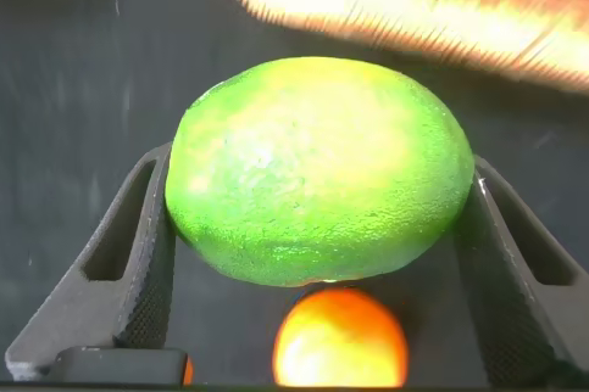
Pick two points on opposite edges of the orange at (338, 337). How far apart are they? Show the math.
Physical span ≈ 7.4 cm
Opposite edges: (277, 337), (404, 337)
Span in pixels = 404 − 277 = 127 px
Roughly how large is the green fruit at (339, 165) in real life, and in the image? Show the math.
Physical span ≈ 7.6 cm
Opposite edges: (167, 187), (469, 150)
Span in pixels = √((469 − 167)² + (187 − 150)²) = 304 px
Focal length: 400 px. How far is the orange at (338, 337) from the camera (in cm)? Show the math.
Distance from the camera = focal length × physical span ÷ span in pixels = 400 × 7.4 ÷ 127 = 23.3 cm
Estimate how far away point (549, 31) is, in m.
0.146
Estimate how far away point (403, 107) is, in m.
0.091
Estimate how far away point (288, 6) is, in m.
0.152
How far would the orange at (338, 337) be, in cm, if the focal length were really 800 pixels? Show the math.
Distance from the camera = focal length × physical span ÷ span in pixels = 800 × 7.4 ÷ 127 = 46.6 cm
